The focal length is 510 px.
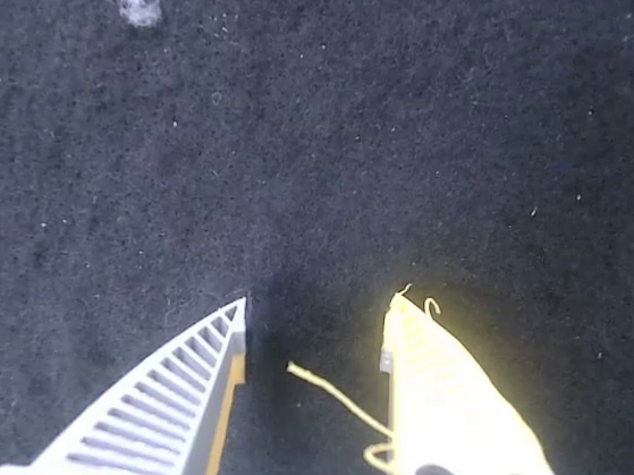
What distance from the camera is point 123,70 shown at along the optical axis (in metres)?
0.144

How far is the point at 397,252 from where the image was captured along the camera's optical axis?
0.143 metres

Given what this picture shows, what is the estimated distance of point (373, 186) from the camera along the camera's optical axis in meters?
0.144

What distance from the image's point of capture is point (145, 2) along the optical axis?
144mm

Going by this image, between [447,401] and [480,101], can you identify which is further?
[480,101]

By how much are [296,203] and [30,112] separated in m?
0.079

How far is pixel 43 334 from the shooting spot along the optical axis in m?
0.140

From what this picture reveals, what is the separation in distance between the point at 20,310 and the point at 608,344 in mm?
160

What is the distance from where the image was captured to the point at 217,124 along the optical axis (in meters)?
0.143

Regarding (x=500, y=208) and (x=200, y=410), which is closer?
(x=200, y=410)

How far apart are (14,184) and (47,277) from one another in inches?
1.08

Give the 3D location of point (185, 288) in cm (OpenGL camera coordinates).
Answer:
(-3.6, -1.4, -14.2)

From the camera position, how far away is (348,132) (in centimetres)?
14.4

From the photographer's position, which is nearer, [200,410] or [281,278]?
[200,410]

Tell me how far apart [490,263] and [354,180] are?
44mm

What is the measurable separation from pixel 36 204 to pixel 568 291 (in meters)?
0.148

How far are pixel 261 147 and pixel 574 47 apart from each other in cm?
9.2

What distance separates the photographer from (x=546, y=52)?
0.146m

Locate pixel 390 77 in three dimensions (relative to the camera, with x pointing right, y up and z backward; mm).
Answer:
(21, 45, -145)

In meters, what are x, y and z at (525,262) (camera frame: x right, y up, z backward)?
(0.057, -0.007, -0.143)

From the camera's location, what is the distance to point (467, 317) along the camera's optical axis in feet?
0.467
